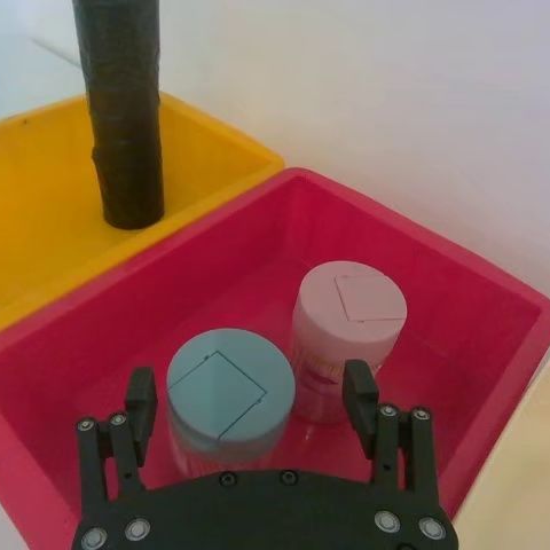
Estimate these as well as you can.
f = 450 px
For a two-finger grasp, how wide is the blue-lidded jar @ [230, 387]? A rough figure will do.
roughly 0.05 m
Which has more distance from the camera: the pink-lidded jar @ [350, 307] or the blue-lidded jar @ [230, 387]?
The pink-lidded jar, by depth.
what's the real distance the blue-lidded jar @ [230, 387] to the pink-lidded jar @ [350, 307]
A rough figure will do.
It's about 0.07 m.
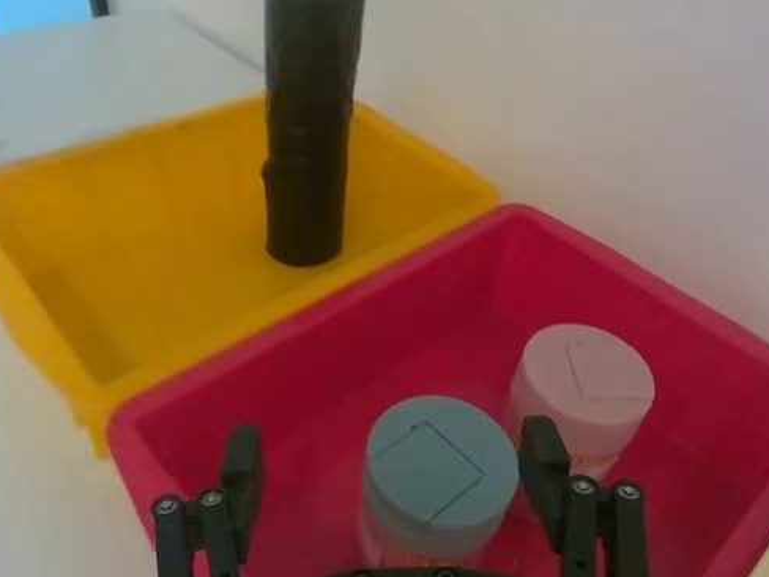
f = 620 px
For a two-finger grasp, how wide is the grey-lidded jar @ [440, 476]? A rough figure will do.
roughly 0.05 m
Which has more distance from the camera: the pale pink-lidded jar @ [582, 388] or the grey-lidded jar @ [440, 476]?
The pale pink-lidded jar, by depth.
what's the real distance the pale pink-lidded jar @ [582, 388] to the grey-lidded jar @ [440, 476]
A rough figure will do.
It's about 0.07 m.
